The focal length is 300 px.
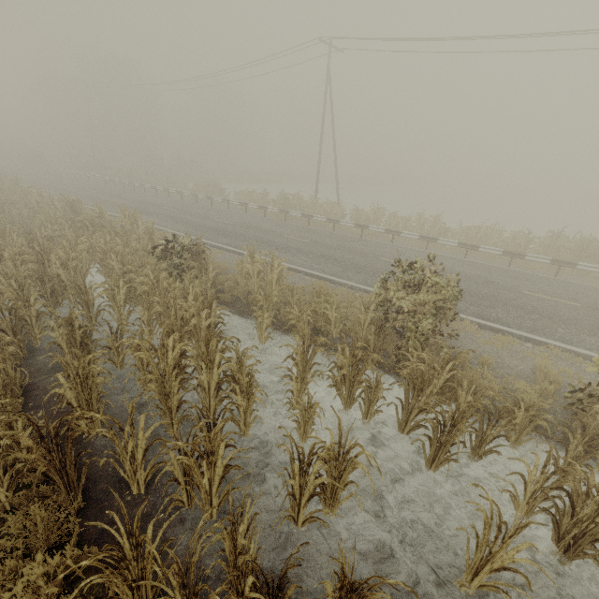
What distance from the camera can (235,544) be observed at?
3.49m

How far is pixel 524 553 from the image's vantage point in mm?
4336

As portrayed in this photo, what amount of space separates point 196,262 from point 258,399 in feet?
18.4

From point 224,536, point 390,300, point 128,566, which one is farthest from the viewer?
point 390,300

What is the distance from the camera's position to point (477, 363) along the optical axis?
7.79 m

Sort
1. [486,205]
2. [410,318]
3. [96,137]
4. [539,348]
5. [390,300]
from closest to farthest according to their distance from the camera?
[410,318], [390,300], [539,348], [486,205], [96,137]

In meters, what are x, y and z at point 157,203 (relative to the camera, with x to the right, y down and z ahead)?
(-11.49, -7.77, 24.27)

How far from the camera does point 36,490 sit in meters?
3.86

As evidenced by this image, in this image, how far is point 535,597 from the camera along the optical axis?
3.89m

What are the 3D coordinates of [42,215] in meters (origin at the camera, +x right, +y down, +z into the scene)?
(-12.19, -3.97, 14.21)

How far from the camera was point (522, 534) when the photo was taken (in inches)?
180

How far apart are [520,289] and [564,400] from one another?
6445 mm

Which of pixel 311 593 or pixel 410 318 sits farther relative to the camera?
pixel 410 318

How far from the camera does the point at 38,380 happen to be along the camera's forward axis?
6605 millimetres

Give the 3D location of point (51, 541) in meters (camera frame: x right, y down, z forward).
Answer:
(-3.21, 3.14, 3.89)

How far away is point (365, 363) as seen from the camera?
580cm

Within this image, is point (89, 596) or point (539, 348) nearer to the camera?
point (89, 596)

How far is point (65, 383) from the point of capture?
4.84m

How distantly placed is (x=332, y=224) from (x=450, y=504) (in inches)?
721

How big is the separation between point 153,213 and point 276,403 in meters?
19.0

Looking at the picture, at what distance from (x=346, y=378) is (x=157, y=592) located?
395cm

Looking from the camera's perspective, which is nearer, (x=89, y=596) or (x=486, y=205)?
(x=89, y=596)
